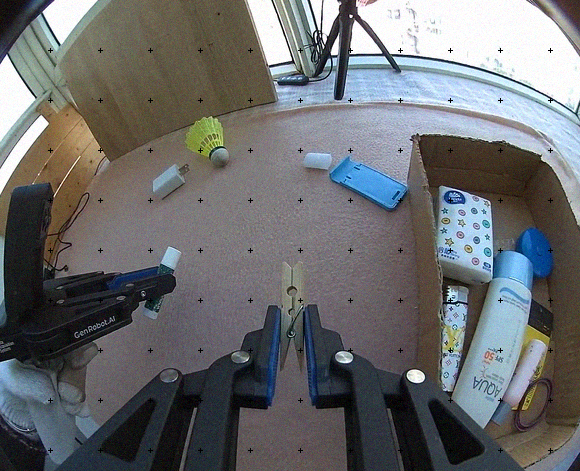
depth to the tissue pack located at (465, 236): 137 millimeters
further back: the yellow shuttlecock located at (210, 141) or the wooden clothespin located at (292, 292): the yellow shuttlecock
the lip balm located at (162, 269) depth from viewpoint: 190 millimeters
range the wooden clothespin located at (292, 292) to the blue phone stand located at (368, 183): 151 millimeters
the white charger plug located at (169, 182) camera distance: 301 millimeters
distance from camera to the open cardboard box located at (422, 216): 150 millimeters
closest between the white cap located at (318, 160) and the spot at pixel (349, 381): the spot at pixel (349, 381)
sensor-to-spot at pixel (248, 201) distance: 259 millimeters
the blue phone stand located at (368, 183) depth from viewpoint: 223 millimeters
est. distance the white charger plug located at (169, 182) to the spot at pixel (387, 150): 297 millimeters
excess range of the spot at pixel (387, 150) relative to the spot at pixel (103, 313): 144 millimeters
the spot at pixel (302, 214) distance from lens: 230 millimeters
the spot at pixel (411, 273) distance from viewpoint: 172 millimeters
